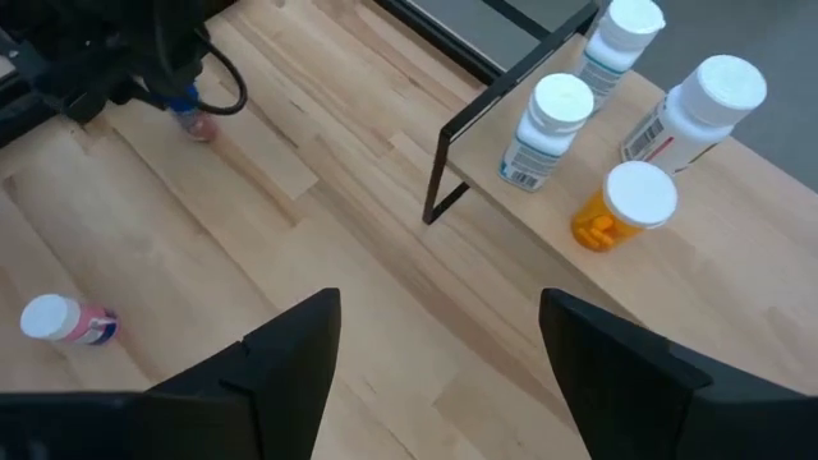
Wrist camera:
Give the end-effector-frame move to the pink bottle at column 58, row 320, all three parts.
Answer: left 0.315m, down 0.141m, forward 0.213m
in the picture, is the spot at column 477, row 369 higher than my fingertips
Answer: no
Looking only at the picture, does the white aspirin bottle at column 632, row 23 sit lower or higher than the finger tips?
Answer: higher
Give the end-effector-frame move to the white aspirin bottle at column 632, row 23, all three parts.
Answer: right 0.151m, up 0.094m, forward 0.233m
